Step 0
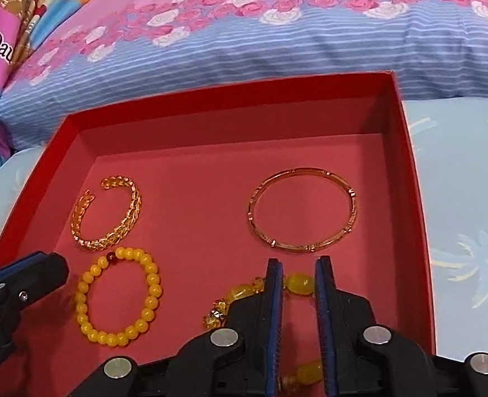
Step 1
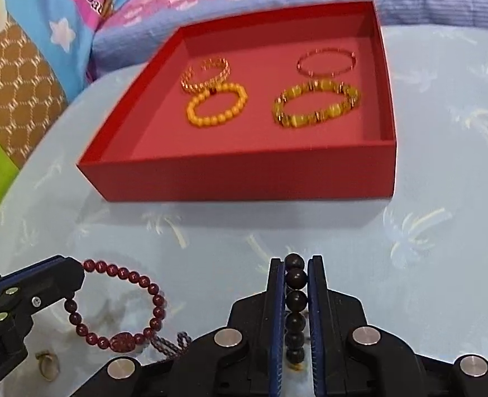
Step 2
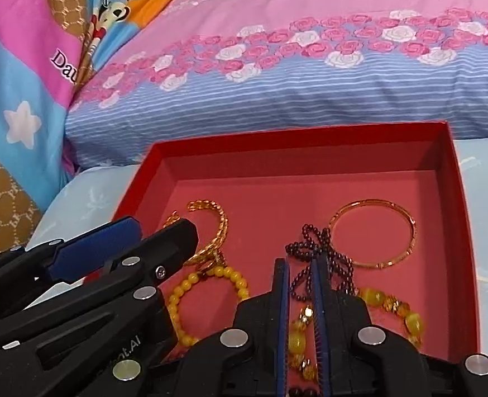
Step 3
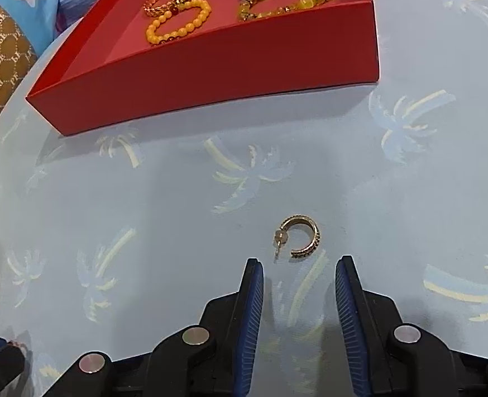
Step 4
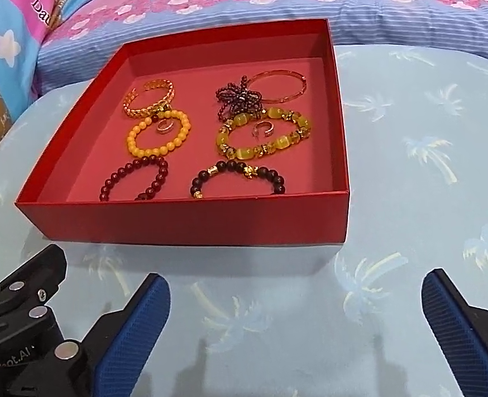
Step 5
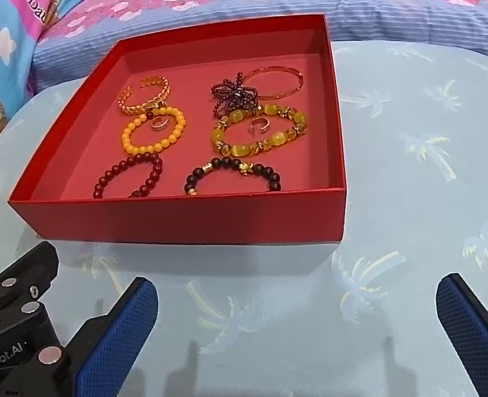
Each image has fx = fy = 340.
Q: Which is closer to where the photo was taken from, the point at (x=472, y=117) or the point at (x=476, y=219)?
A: the point at (x=476, y=219)
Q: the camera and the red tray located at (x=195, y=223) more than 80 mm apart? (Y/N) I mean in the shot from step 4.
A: Y
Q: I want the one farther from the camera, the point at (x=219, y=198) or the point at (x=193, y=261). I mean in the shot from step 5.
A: the point at (x=193, y=261)
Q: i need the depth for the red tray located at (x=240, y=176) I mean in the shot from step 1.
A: approx. 223 mm
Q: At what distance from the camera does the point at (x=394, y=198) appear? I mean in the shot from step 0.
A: approx. 172 mm
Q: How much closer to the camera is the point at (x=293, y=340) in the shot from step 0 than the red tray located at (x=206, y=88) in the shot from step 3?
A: 38 mm
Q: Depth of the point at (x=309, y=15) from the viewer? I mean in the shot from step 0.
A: approx. 260 mm
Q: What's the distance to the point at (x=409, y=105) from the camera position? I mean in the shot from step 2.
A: approx. 267 mm
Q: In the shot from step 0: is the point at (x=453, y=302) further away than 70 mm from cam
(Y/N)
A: Y
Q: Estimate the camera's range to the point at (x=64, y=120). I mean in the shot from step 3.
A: approx. 232 mm
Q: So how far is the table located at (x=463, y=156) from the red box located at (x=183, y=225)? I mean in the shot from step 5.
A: approx. 210 mm
